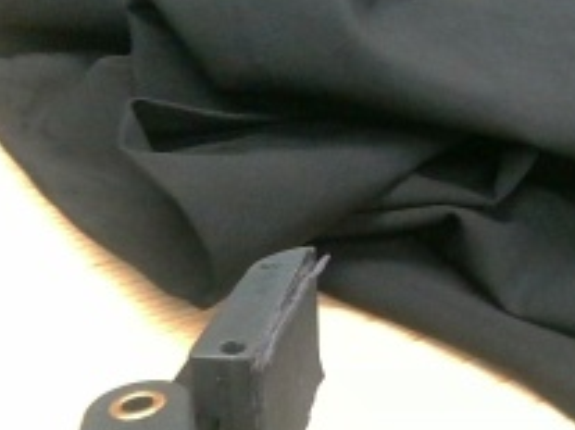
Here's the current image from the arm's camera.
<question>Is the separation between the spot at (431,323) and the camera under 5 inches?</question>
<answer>nope</answer>
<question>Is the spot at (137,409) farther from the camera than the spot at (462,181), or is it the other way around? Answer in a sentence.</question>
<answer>The spot at (462,181) is further away.</answer>
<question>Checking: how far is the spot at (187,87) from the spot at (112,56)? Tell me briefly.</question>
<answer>Looks like 1.3 inches.</answer>
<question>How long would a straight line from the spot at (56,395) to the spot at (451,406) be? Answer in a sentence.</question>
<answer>It comes to 3.6 inches.</answer>
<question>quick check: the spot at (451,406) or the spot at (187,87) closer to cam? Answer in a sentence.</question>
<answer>The spot at (451,406) is closer.</answer>
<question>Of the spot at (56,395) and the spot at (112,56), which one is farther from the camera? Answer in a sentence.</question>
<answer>That would be the spot at (112,56).</answer>
